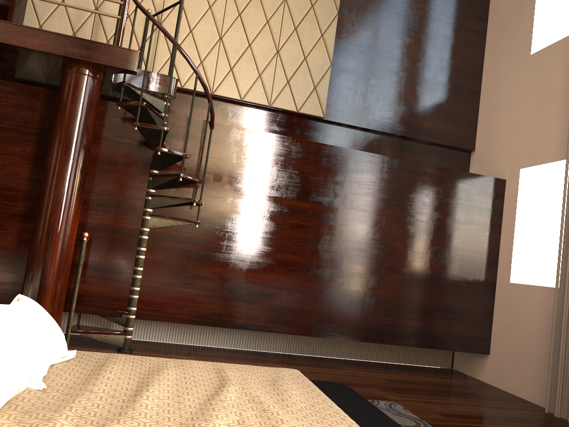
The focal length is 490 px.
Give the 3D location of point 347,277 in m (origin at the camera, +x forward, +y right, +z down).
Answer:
(4.60, 0.59, 0.59)

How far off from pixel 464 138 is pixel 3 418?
5.37m

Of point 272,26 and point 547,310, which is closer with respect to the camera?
point 547,310

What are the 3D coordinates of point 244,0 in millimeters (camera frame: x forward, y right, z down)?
(5100, -417, -2200)

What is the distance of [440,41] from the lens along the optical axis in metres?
5.68

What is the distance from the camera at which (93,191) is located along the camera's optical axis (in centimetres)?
411

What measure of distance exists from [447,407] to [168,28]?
424 centimetres

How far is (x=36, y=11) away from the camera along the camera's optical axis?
4.61 m

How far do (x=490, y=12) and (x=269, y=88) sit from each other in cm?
290

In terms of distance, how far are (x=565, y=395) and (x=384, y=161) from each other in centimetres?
247

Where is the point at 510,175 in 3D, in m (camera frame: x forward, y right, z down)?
(5.03, 2.31, -0.39)

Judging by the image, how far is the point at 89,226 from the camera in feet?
13.4

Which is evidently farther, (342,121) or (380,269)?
(342,121)

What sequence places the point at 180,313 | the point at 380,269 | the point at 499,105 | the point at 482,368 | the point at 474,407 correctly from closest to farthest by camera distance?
the point at 474,407, the point at 180,313, the point at 380,269, the point at 482,368, the point at 499,105

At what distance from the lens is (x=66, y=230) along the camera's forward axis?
3.72m

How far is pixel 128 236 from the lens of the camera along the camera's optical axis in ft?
13.6

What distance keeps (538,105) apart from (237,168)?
9.81 feet

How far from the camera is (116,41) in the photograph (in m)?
3.80

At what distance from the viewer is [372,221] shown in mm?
4702

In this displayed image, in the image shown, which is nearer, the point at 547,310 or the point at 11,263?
the point at 11,263

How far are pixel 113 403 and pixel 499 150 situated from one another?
15.8 feet

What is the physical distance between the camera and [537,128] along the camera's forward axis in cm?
476

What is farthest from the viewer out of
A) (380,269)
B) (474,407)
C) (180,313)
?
(380,269)
